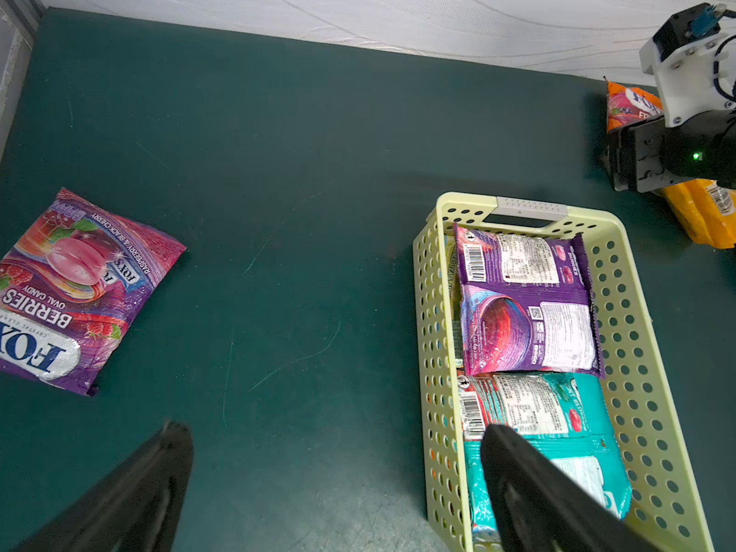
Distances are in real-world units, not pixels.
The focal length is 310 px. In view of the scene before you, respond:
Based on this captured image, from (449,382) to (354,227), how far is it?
0.604 ft

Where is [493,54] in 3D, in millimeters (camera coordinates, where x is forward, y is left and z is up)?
(482, -187, 316)

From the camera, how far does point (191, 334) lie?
0.930 feet

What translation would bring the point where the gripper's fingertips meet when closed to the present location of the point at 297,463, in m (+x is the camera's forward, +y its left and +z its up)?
(0.185, 0.056, -0.112)

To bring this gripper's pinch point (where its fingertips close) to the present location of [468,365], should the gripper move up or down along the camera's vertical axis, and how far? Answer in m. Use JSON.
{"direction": "down", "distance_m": 0.025}

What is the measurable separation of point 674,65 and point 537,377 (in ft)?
0.97

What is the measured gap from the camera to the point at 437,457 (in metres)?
0.28

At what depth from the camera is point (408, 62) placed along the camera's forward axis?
449 millimetres

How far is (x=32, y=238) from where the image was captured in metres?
0.24

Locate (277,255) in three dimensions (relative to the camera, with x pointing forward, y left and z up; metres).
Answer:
(0.326, 0.099, 0.022)

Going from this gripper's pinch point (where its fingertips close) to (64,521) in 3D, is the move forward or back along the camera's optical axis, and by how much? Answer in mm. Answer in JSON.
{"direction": "back", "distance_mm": 39}

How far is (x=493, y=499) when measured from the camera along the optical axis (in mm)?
93

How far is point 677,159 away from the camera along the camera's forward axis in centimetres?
31.7

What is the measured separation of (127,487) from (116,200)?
1.090ft

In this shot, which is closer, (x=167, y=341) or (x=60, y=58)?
(x=167, y=341)

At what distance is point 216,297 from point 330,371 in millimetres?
134

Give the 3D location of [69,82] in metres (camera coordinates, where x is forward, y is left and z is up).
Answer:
(0.316, 0.345, 0.210)

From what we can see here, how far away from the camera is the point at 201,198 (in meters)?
0.32

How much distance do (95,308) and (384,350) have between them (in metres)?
0.27

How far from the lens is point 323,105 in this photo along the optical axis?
393 millimetres

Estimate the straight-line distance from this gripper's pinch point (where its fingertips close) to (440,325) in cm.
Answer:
20.2

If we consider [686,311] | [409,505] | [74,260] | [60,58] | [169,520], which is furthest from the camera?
[686,311]

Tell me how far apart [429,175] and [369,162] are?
0.08 meters

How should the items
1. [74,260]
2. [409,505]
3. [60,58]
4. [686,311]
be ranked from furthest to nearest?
[686,311]
[60,58]
[409,505]
[74,260]

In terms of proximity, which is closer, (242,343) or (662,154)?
(242,343)

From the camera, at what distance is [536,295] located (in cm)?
31.4
